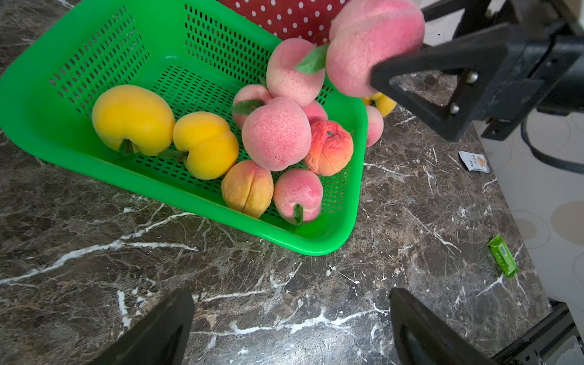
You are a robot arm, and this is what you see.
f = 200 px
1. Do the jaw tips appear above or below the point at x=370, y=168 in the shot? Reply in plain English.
The jaw tips appear below the point at x=370, y=168 in the shot.
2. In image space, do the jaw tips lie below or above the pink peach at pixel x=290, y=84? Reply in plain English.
The jaw tips appear below the pink peach at pixel x=290, y=84 in the camera image.
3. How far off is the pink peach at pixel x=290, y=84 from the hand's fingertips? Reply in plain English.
Approximately 9.1 inches.
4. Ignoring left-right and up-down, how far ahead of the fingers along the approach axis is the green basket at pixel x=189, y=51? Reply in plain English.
13.1 inches forward.
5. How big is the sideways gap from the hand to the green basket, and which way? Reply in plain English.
Best guess: 6.5 inches left.
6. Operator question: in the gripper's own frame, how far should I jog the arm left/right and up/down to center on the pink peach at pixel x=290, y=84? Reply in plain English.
The gripper should go 0.1 inches right and 2.9 inches up.
